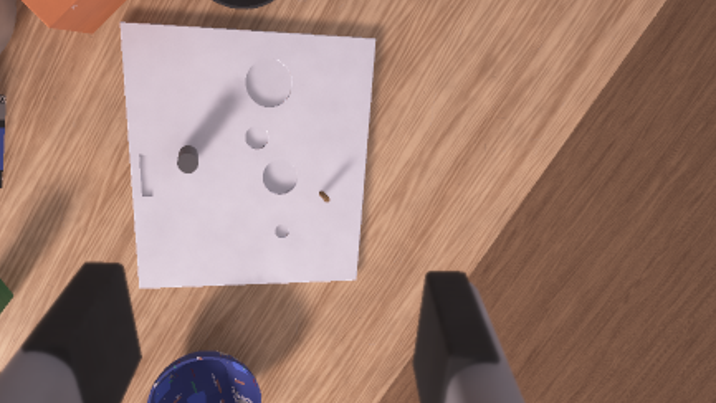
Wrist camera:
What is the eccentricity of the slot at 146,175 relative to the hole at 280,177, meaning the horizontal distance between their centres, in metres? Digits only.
0.109
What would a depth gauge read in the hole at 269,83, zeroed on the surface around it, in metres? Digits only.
0.004
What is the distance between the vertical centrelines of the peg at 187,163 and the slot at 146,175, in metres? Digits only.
0.038
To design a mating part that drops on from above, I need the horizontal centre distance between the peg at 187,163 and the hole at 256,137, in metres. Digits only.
0.057
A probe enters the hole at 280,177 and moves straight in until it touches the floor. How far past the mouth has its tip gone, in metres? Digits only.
0.007
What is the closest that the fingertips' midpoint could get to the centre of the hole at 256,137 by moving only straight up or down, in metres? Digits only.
0.032
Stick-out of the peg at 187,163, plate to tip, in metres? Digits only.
0.036
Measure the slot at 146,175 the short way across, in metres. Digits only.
0.009
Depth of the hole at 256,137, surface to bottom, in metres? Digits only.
0.005
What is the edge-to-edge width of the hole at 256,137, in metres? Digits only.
0.019
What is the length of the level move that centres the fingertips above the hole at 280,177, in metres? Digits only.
0.067
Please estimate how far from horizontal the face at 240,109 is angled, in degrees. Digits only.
0
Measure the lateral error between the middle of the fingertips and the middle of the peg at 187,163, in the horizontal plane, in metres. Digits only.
0.037
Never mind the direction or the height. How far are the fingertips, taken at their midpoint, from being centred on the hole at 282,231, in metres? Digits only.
0.107
